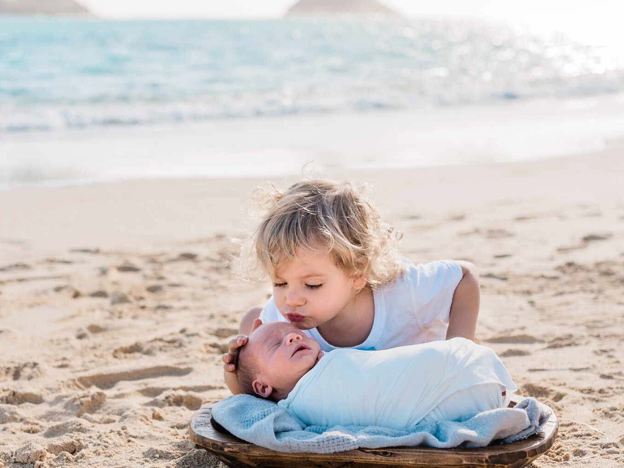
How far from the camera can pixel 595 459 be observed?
8.74ft

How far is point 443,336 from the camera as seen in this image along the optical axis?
2852mm

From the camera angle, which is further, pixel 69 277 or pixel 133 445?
pixel 69 277

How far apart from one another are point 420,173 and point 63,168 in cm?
369

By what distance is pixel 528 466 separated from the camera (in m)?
2.60

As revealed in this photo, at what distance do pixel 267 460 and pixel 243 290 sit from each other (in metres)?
2.38

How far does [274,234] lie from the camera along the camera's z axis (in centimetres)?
258

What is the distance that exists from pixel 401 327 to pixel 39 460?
129 centimetres

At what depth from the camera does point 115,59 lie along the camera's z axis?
2232 centimetres

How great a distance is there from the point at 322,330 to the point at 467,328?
49 centimetres

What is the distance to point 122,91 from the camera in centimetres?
1603

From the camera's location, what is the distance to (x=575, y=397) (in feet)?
10.5

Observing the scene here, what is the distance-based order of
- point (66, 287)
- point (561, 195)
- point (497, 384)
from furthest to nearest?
point (561, 195) → point (66, 287) → point (497, 384)

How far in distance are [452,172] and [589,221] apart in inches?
86.9

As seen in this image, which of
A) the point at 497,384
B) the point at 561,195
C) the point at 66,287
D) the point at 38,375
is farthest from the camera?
the point at 561,195

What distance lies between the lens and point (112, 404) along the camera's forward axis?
10.3ft

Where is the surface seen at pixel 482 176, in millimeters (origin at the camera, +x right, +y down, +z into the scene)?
(1579, -534, 7773)

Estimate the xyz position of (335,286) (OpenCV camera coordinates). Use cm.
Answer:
(8, 17, 264)

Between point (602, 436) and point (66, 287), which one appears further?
point (66, 287)

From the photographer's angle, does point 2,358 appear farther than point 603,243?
No

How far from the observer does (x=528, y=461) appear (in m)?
2.35

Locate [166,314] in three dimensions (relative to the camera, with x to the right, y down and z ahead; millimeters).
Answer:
(-762, 419, 4238)

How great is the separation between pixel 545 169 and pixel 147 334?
17.3 feet
